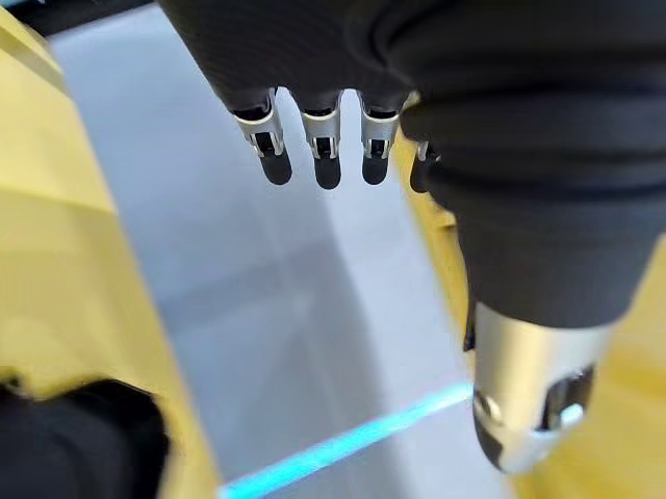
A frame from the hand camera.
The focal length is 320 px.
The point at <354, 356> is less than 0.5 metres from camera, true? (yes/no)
No

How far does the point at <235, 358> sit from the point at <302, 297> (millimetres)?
185 millimetres

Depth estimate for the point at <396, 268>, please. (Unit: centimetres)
71.2 centimetres

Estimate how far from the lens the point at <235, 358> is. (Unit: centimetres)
67.9 centimetres

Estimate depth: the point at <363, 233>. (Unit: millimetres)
706 millimetres

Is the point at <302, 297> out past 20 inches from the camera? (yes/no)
Yes

